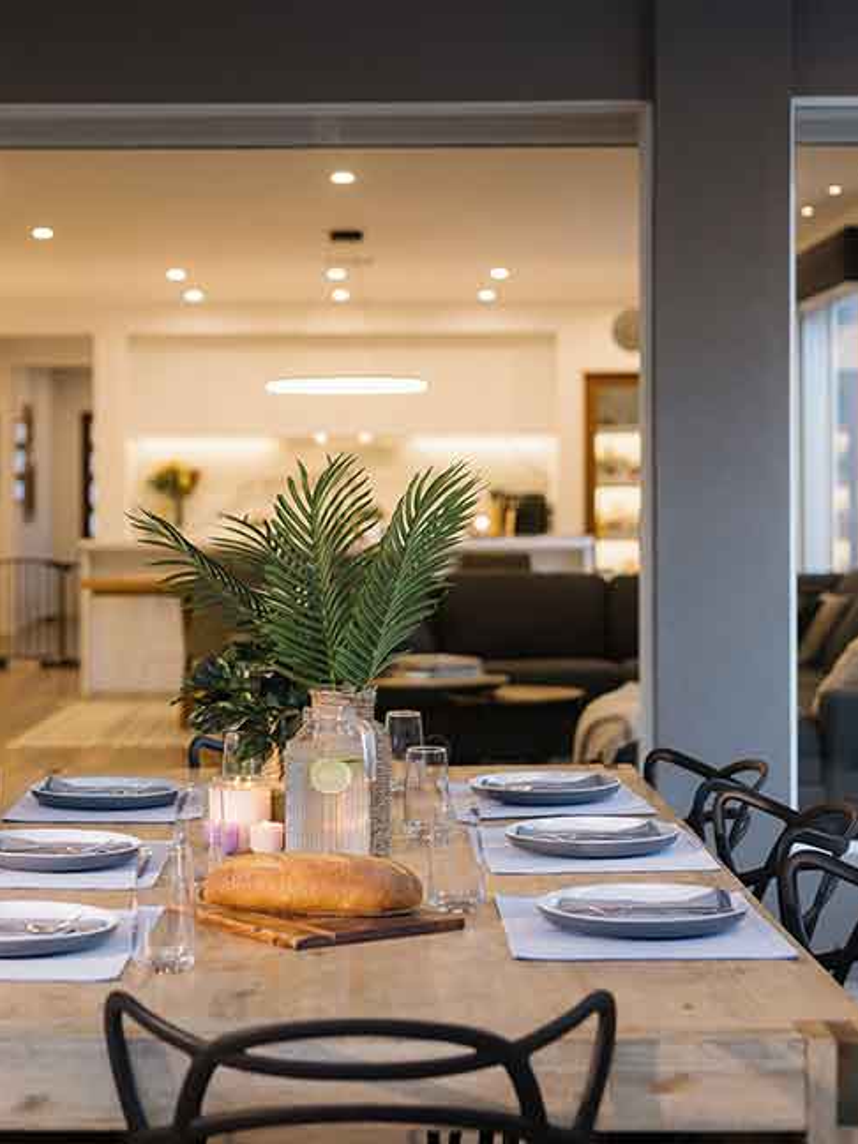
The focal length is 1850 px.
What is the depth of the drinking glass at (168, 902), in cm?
211.5
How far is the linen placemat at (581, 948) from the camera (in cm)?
220.3
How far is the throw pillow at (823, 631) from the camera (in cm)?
520.7
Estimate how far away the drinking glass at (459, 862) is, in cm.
246.3
